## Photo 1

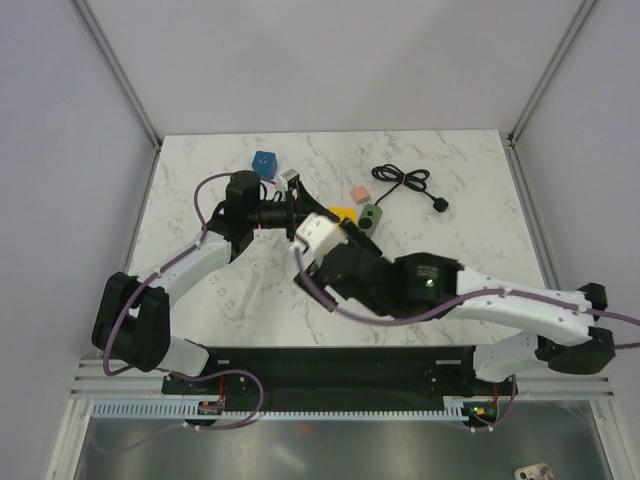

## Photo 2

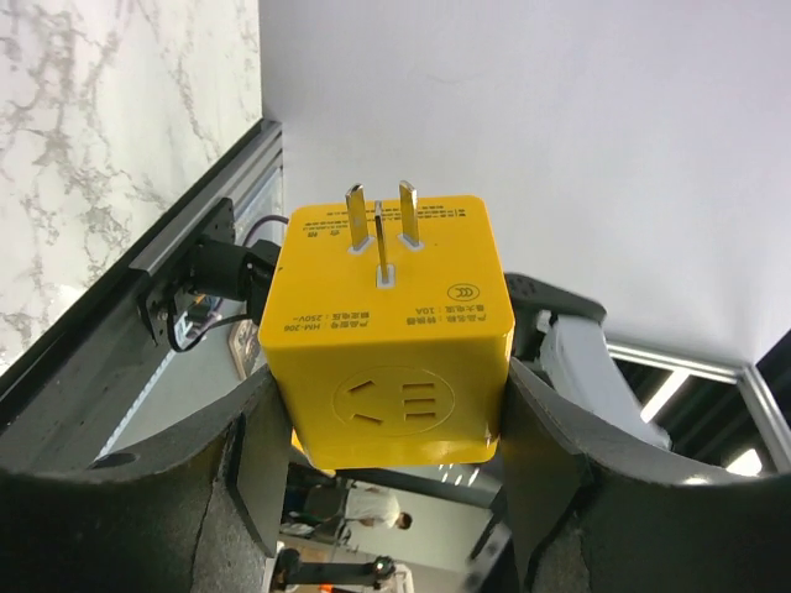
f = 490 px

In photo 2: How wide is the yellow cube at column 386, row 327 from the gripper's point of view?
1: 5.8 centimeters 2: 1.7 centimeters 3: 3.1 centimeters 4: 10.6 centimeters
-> 1
